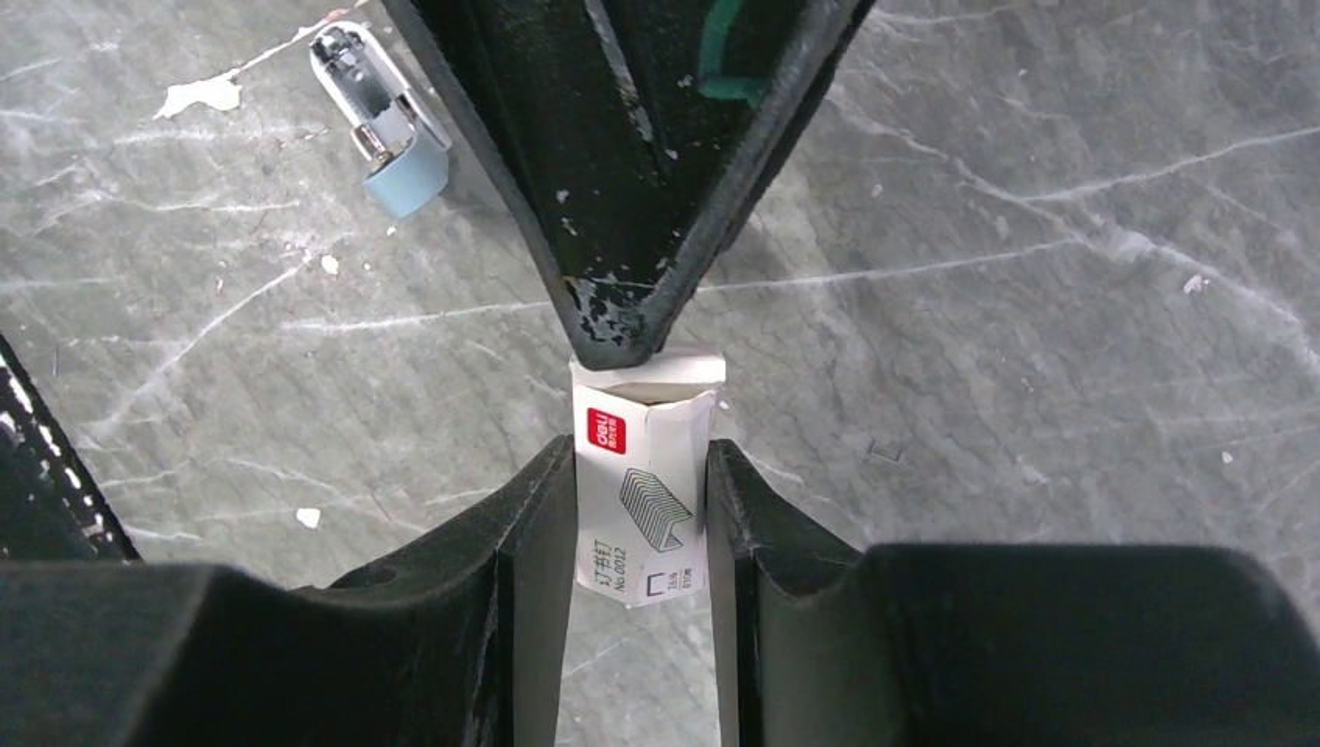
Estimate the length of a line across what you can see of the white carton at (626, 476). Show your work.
Real size ≈ 2.5 cm
Edges: (576, 478), (704, 474)
Size in the image = √((704 - 576)² + (478 - 474)²) = 128 px
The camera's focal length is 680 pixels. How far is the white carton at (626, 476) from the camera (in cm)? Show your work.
Distance = focal length · real size / size in the image = 680 · 2.5 / 128 = 13.3 cm
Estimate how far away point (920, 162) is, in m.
0.276
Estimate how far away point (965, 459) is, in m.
0.288
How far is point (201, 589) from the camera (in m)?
0.036
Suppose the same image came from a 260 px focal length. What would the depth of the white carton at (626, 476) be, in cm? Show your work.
Distance = focal length · real size / size in the image = 260 · 2.5 / 128 = 5.1 cm
